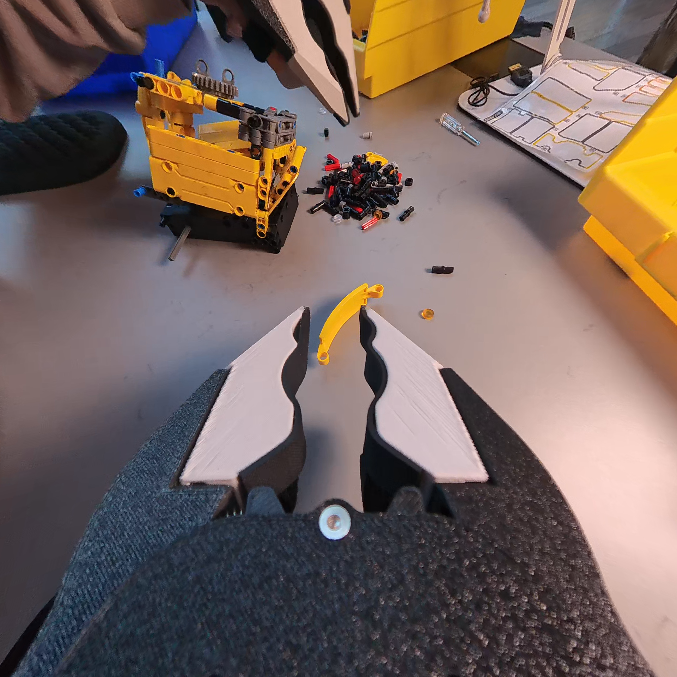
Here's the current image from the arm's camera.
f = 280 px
The distance between the lens and the point at (457,3) is 33 centimeters.
Of the point at (348,242) and the point at (266,403), nearest the camera position is the point at (266,403).
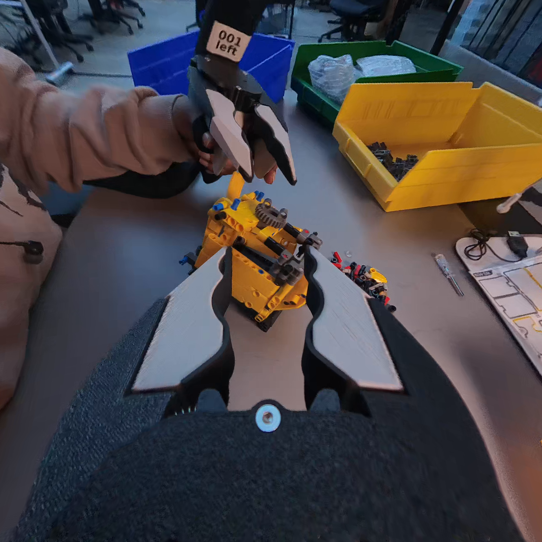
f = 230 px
The distance between the lens and the point at (464,241) is 32 centimeters.
Of the point at (533,53) and the point at (8,162), nearest the camera position is the point at (8,162).
